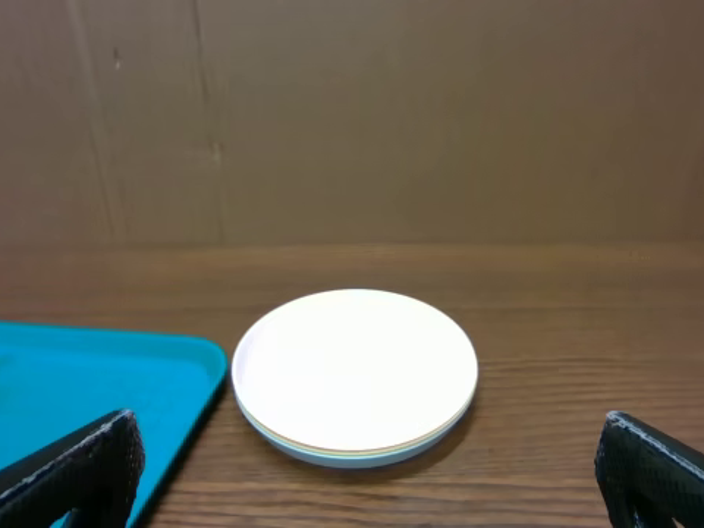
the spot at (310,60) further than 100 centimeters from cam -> no
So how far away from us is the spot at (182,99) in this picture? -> about 57.2 centimeters
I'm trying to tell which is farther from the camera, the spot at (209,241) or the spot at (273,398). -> the spot at (209,241)
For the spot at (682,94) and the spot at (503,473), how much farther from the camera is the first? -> about 24.6 centimeters
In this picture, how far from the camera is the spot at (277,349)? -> about 39.4 centimeters
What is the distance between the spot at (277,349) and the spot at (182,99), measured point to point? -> about 35.1 centimeters
